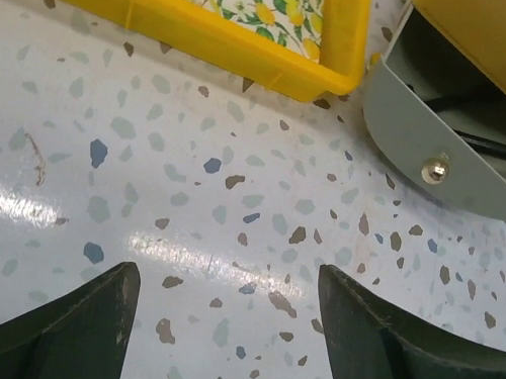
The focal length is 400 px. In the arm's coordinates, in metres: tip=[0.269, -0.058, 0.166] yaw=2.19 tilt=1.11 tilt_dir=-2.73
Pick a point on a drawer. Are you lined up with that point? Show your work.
Drawer: pixel (500, 11)
Going straight down, the gripper lands at: (152, 287)
Error right in the picture ≈ 0.218 m
Error up in the picture ≈ 0.199 m
Picture right, in the arm's axes = (cos(yaw), sin(yaw)) = (cos(2.19), sin(2.19)) = (-0.580, 0.814)
Picture up, in the arm's axes = (-sin(yaw), cos(yaw)) = (-0.814, -0.580)
Move = error right × picture right + error up × picture up = 0.218 × (-0.580, 0.814) + 0.199 × (-0.814, -0.580) = (-0.288, 0.062) m
New position = tip + move = (0.269, -0.058) + (-0.288, 0.062) = (-0.019, 0.004) m
Length of the move = √((-0.288)² + 0.062²) = 0.295 m
Lined up (within 0.02 m)? 0.295 ≥ 0.02, so no
